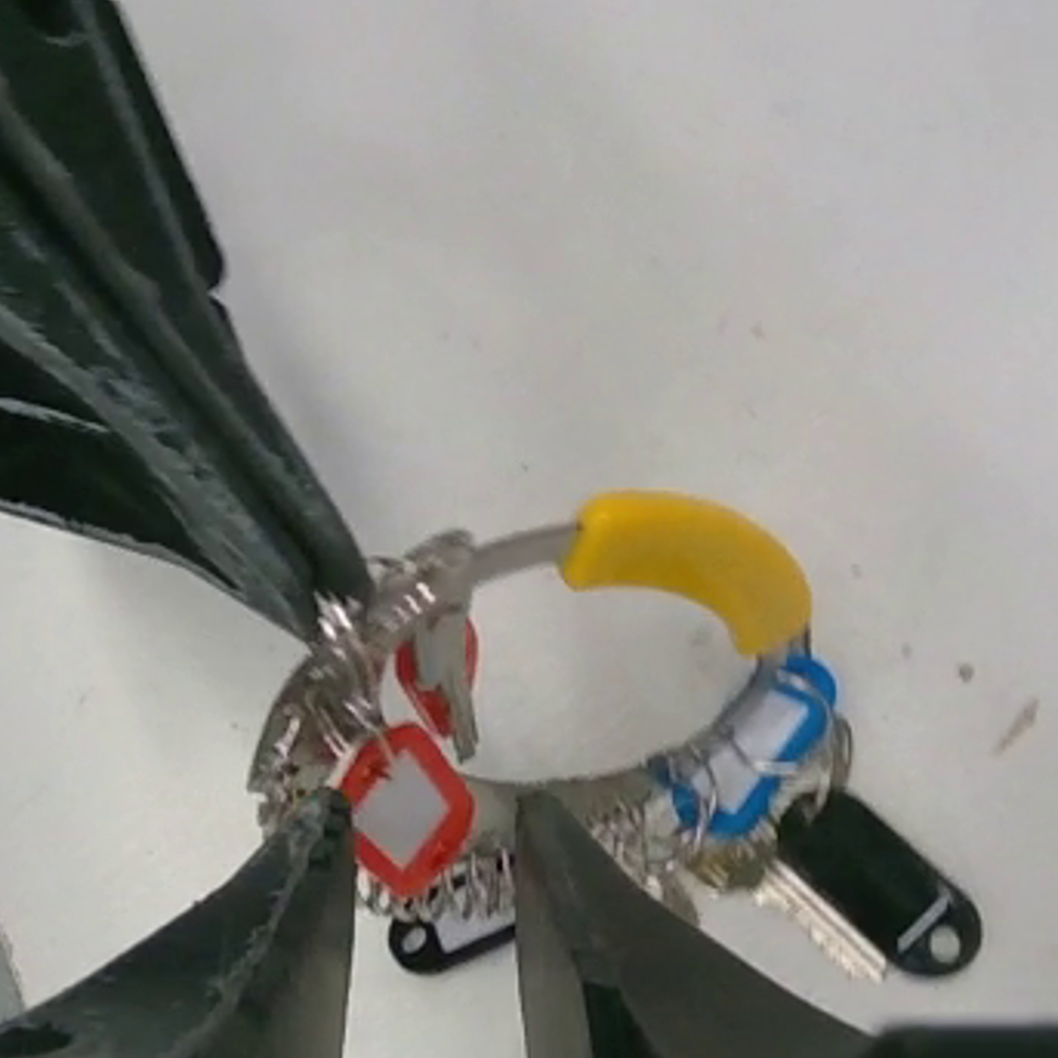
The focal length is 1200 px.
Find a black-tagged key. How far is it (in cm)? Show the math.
Position in the image: (843, 849)
Edge pixels: (809, 814), (966, 966)
Size in the image = √((966 − 809)² + (966 − 814)²) = 219 px
Physical size ≈ 4.4 cm
Distance = focal length × physical size ÷ size in the image = 1200 × 4.4 ÷ 219 = 24.1 cm
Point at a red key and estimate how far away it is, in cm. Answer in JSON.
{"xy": [411, 797], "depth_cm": 17.2}
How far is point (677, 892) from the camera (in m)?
0.264
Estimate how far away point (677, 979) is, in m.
0.088
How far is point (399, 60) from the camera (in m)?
0.403
